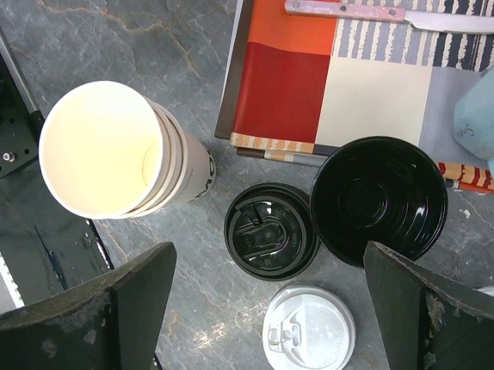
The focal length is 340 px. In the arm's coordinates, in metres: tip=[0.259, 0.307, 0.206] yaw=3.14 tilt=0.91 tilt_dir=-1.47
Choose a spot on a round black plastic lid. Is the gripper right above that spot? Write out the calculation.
Round black plastic lid: at (272, 241)
Spot straight below the gripper: (293, 233)
Error right in the picture ≈ -0.019 m
Error up in the picture ≈ -0.007 m
Picture right, in the arm's axes = (cos(yaw), sin(yaw)) = (cos(3.14), sin(3.14)) = (-1.000, 0.002)
Picture up, in the arm's axes = (-sin(yaw), cos(yaw)) = (-0.002, -1.000)
Move = error right × picture right + error up × picture up = -0.019 × (-1.000, 0.002) + (-0.007) × (-0.002, -1.000) = (0.019, 0.007) m
Target = tip + move = (0.259, 0.307) + (0.019, 0.007) = (0.278, 0.314) m
Length of the move = √(0.019² + 0.007²) = 0.02025 m
Lined up (within 0.02 m)? 0.02025 ≥ 0.02, so no
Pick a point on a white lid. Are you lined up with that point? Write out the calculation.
White lid: at (308, 332)
Spot straight below the gripper: (293, 233)
Error right in the picture ≈ 0.010 m
Error up in the picture ≈ -0.095 m
Picture right, in the arm's axes = (cos(yaw), sin(yaw)) = (cos(3.14), sin(3.14)) = (-1.000, 0.002)
Picture up, in the arm's axes = (-sin(yaw), cos(yaw)) = (-0.002, -1.000)
Move = error right × picture right + error up × picture up = 0.010 × (-1.000, 0.002) + (-0.095) × (-0.002, -1.000) = (-0.010, 0.095) m
Target = tip + move = (0.259, 0.307) + (-0.010, 0.095) = (0.249, 0.402) m
Length of the move = √((-0.010)² + 0.095²) = 0.096 m
Lined up (within 0.02 m)? 0.096 ≥ 0.02, so no
